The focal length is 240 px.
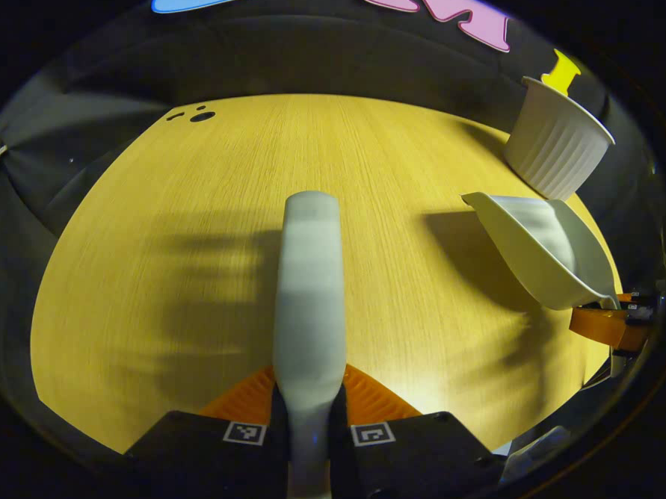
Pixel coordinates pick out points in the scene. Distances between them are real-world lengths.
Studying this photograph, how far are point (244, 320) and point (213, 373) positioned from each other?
0.054 meters

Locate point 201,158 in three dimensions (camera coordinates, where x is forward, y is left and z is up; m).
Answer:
(0.277, 0.180, 0.148)

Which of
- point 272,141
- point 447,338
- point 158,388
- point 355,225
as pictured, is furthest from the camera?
point 272,141

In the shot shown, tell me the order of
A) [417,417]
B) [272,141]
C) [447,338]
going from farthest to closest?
[272,141] > [447,338] > [417,417]

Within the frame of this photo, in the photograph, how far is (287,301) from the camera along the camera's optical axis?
0.116 meters

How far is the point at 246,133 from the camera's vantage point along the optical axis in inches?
12.65

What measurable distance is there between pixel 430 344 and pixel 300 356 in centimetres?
12.1

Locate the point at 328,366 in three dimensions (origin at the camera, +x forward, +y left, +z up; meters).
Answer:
(0.100, 0.001, -0.062)

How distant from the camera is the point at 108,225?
0.197 m

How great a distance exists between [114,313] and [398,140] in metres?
0.456

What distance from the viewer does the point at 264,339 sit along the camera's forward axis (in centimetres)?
15.8

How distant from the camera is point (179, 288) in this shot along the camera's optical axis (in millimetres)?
171

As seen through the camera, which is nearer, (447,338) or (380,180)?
(447,338)

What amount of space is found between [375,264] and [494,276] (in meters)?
0.139

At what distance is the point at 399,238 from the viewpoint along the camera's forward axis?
0.226m

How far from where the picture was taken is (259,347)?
6.05 inches

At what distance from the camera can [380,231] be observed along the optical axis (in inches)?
9.03

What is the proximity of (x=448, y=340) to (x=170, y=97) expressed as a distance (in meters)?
0.759

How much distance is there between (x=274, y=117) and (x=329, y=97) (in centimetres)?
18.1

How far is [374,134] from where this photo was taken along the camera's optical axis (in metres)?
0.346

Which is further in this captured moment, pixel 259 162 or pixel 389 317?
pixel 259 162

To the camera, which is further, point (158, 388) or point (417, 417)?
point (158, 388)

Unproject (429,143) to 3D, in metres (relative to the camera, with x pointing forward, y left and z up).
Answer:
(0.355, -0.172, 0.209)
